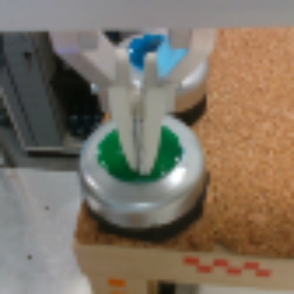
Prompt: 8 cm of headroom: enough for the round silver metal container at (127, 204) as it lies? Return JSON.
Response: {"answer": true}

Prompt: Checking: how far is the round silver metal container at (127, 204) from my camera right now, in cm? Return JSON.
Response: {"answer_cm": 17.7}

